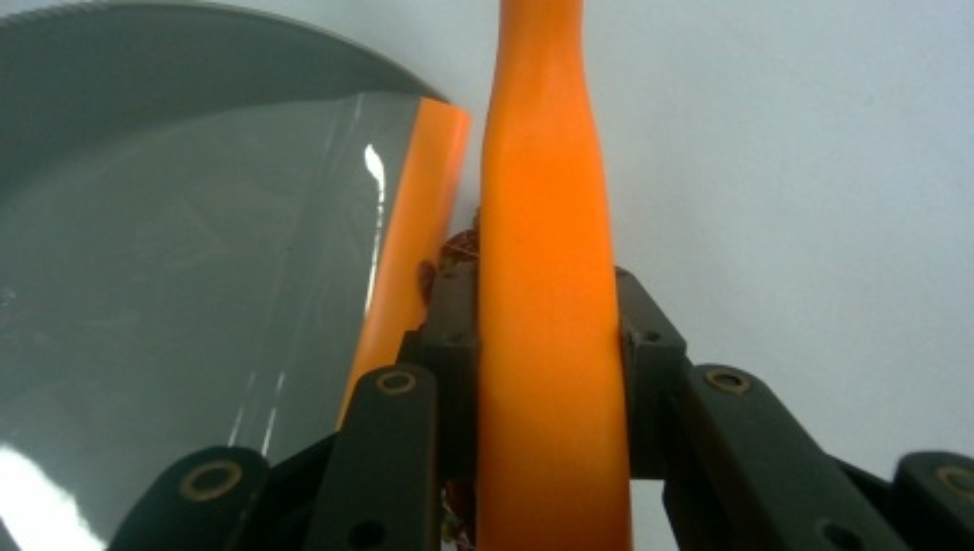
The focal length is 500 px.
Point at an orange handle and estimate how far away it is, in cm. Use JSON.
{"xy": [552, 455], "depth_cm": 7.3}
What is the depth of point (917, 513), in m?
0.06
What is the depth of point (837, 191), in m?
0.16
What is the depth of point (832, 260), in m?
0.15
